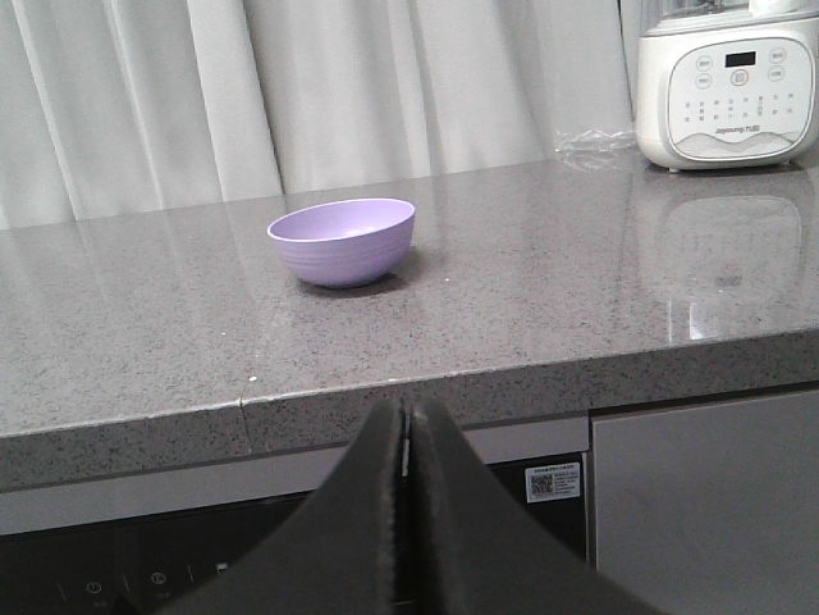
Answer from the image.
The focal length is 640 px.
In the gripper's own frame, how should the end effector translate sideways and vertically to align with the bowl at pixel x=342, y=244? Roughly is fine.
Left by 50 mm; down by 81 mm

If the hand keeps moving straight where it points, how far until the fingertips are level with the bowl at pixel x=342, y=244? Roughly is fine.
395 mm

